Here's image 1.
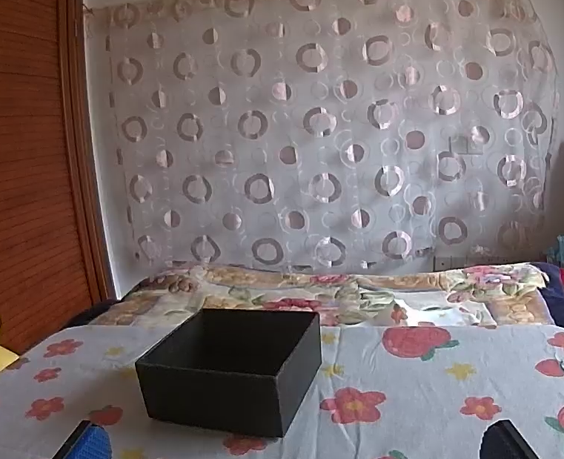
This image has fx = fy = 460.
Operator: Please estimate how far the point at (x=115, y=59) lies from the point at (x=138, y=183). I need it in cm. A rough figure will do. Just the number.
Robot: 71
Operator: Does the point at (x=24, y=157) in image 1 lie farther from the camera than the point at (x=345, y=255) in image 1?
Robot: No
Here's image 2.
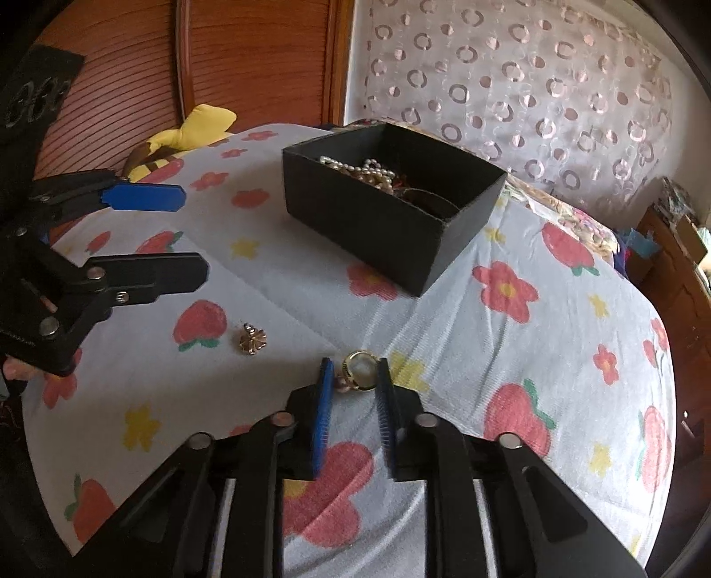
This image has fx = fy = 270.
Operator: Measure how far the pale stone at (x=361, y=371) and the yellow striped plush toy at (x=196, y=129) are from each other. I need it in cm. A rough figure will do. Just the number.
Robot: 69
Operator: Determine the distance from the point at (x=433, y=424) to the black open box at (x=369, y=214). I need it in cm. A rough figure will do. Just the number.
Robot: 12
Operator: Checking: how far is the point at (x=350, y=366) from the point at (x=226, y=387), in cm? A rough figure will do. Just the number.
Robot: 6
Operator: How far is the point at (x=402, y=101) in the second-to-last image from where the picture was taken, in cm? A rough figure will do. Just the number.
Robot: 209
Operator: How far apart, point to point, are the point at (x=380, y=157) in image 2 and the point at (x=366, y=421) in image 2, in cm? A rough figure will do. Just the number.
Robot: 23
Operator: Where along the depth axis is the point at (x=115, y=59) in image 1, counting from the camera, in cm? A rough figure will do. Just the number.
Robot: 227
